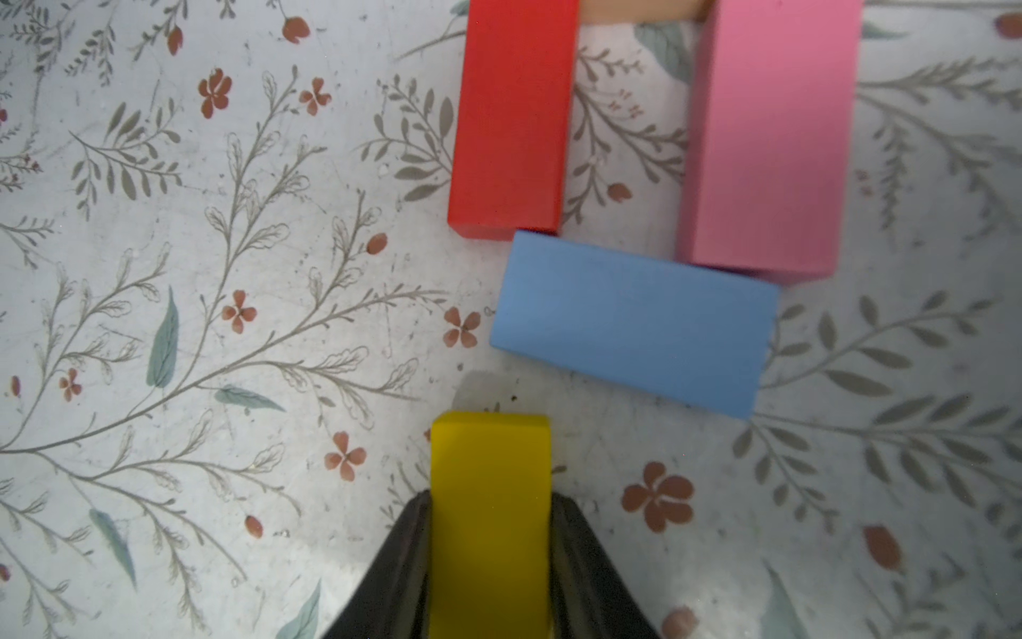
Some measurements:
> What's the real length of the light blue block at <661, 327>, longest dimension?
6.0 cm
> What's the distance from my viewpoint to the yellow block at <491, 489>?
8.4 cm
